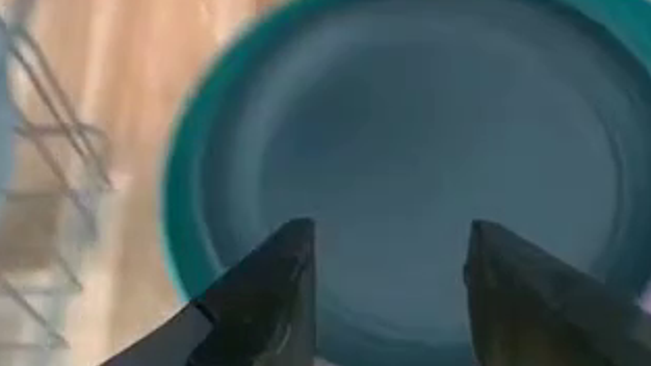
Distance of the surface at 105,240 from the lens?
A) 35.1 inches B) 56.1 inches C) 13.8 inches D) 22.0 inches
C)
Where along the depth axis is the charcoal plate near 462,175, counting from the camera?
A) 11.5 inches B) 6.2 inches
A)
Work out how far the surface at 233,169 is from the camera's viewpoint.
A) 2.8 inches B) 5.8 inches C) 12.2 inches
C)
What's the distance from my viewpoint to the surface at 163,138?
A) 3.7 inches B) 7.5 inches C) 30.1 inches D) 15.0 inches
D)
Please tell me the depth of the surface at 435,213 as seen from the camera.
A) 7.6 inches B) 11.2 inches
B)
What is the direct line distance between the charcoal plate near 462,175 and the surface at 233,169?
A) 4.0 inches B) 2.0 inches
A)
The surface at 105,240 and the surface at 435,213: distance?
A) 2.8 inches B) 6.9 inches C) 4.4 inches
B)
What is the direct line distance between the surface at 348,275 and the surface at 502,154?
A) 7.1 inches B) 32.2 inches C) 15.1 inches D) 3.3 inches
D)
